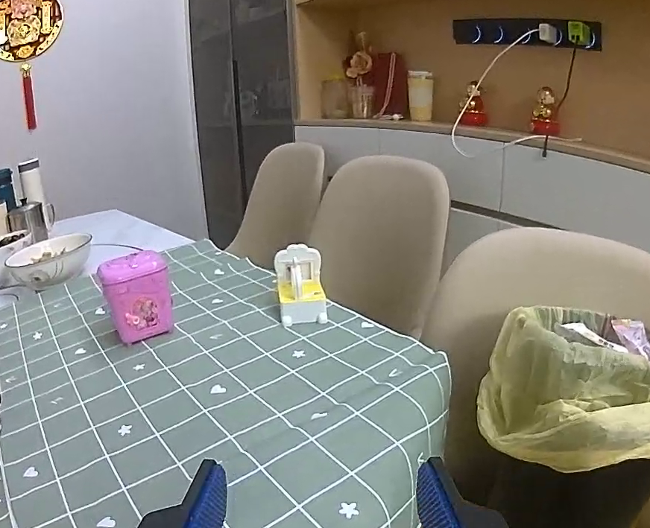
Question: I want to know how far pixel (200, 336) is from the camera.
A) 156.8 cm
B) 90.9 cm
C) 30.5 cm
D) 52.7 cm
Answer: D

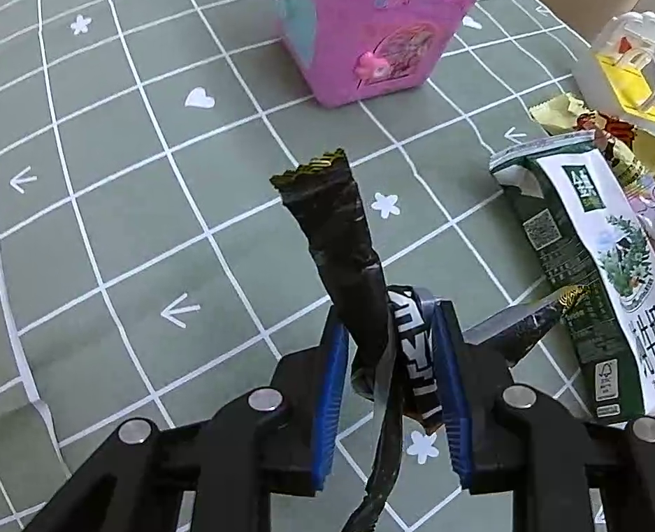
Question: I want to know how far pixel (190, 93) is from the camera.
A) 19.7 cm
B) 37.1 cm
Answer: A

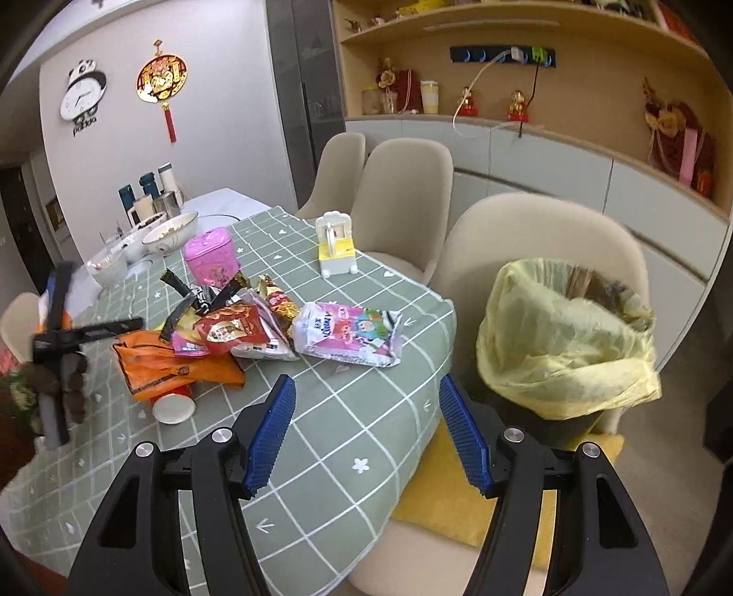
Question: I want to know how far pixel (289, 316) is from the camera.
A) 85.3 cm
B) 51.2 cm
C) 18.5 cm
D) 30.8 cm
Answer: D

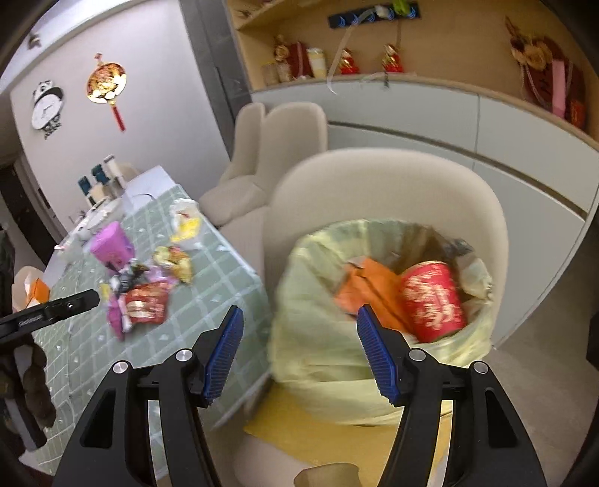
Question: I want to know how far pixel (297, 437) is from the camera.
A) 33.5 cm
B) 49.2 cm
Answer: A

